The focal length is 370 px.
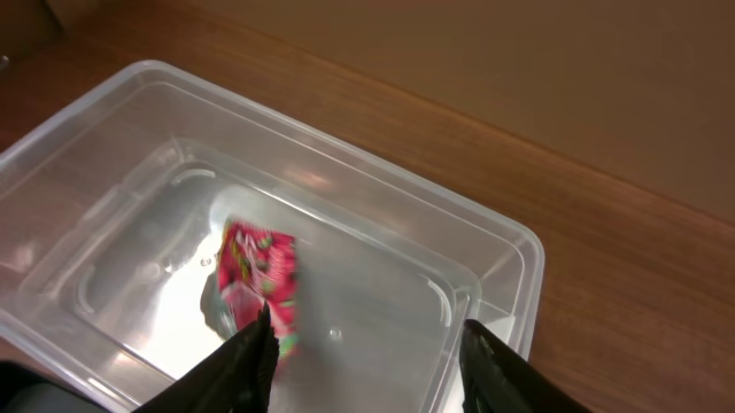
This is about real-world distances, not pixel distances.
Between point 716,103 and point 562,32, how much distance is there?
136 millimetres

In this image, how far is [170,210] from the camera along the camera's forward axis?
1.095 feet

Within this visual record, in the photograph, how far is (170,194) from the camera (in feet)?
1.124

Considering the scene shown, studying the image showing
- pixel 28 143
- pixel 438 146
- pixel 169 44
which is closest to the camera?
pixel 28 143

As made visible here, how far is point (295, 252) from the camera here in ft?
1.056

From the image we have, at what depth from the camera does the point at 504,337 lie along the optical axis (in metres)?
0.205

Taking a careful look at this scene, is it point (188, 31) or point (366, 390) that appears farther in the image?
point (188, 31)

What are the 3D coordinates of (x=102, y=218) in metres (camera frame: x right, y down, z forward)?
(-0.232, 0.009, 0.323)

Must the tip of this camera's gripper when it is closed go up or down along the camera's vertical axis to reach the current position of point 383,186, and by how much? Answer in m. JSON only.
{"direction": "up", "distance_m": 0.049}

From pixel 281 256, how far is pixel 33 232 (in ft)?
0.658

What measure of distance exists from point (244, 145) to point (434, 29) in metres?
0.213

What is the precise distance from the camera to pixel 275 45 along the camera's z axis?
46.2cm

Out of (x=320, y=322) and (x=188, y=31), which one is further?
(x=188, y=31)

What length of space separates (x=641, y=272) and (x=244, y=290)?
352 mm

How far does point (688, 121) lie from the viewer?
32.1cm

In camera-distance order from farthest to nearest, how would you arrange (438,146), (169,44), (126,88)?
1. (169,44)
2. (438,146)
3. (126,88)

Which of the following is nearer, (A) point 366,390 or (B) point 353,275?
(A) point 366,390

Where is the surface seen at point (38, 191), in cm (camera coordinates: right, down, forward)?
(-24.7, -1.3, 27.6)

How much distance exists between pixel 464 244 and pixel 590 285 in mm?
150

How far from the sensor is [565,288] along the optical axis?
327mm

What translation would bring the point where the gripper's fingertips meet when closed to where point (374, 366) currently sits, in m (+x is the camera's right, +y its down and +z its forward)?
(0.006, 0.086, 0.185)

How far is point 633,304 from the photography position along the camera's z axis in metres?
0.324

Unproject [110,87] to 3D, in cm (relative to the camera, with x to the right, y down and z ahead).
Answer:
(-19.2, -9.0, 27.5)

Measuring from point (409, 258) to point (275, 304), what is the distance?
118mm

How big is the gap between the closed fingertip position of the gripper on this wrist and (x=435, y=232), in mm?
190

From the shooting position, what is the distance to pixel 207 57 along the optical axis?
0.442 metres

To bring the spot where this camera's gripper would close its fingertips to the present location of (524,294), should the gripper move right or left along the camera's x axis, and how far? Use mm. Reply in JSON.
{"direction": "right", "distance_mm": 90}
